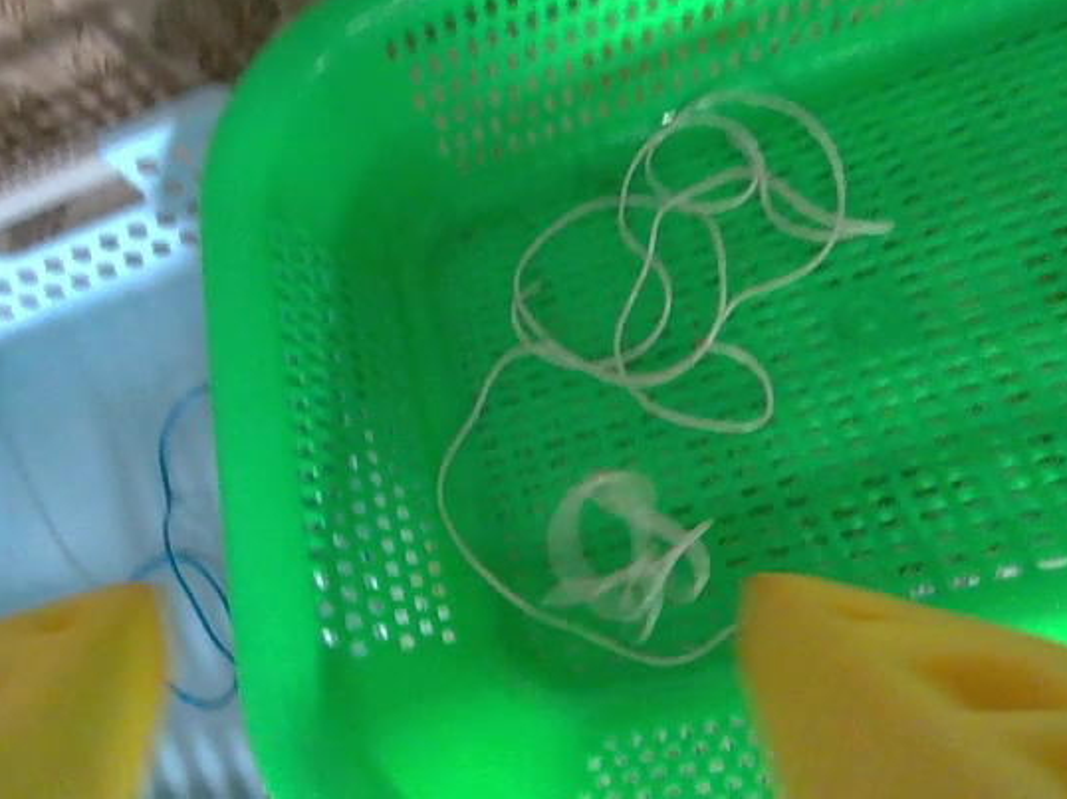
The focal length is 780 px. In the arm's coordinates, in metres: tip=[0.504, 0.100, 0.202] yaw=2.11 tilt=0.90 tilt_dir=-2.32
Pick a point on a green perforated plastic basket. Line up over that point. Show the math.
Green perforated plastic basket: pixel (322, 343)
Where the gripper would land: (636, 643)
Gap right in the picture: about -0.080 m
Gap up in the picture: about 0.090 m
Picture right, in the arm's axes = (cos(yaw), sin(yaw)) = (cos(2.11), sin(2.11)) = (-0.513, 0.858)
Picture up, in the arm's axes = (-sin(yaw), cos(yaw)) = (-0.858, -0.513)
Move = gap right * picture right + gap up * picture up = -0.080 * (-0.513, 0.858) + 0.090 * (-0.858, -0.513) = (-0.036, -0.115) m
New position = tip + move = (0.504, 0.100) + (-0.036, -0.115) = (0.468, -0.015) m
Length of the move = sqrt((-0.036)^2 + (-0.115)^2) = 0.121 m
Lined up to begin with (within 0.02 m)? 0.121 >= 0.02, so no
